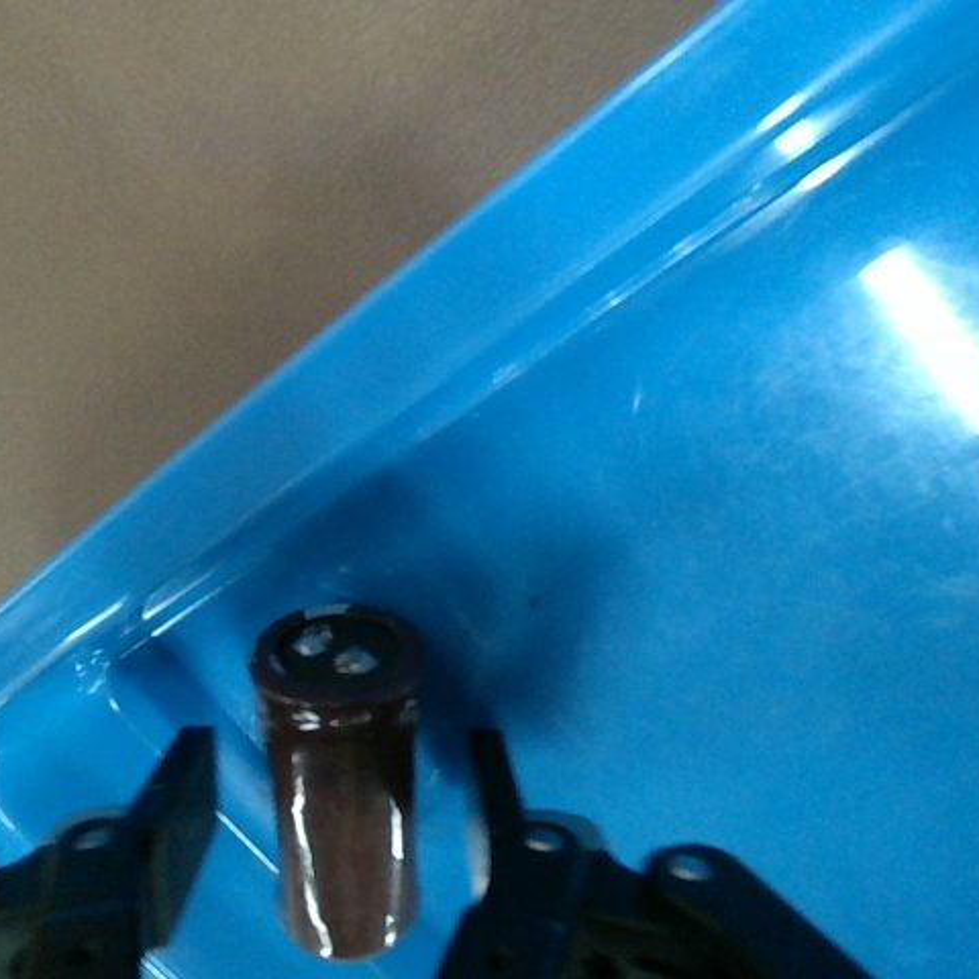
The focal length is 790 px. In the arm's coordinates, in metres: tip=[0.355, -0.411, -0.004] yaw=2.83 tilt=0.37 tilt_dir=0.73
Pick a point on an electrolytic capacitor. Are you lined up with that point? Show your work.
Electrolytic capacitor: pixel (337, 796)
Going straight down, the gripper lands at: (338, 797)
Offset right in the picture ~ 0.009 m
Offset up in the picture ~ 0.031 m
Picture right, in the arm's axes = (cos(yaw), sin(yaw)) = (cos(2.83), sin(2.83)) = (-0.952, 0.307)
Picture up, in the arm's axes = (-sin(yaw), cos(yaw)) = (-0.307, -0.952)
Move = offset right * picture right + offset up * picture up = 0.009 * (-0.952, 0.307) + 0.031 * (-0.307, -0.952) = (-0.018, -0.027) m
New position = tip + move = (0.355, -0.411) + (-0.018, -0.027) = (0.337, -0.438) m
Length of the move = sqrt((-0.018)**2 + (-0.027)**2) = 0.032 m
Lined up (within 0.02 m)? 0.032 >= 0.02, so no
